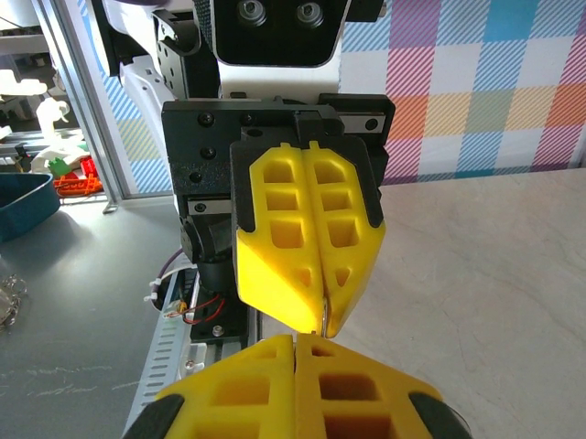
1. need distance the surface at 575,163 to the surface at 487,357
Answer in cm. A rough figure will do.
66 centimetres
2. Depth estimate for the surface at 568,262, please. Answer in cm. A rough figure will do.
51 centimetres
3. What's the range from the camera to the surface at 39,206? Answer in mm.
655 millimetres
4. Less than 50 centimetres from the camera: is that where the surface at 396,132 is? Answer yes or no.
no
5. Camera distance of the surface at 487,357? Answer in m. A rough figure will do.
0.39 metres
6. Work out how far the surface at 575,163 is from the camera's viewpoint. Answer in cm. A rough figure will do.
81 centimetres
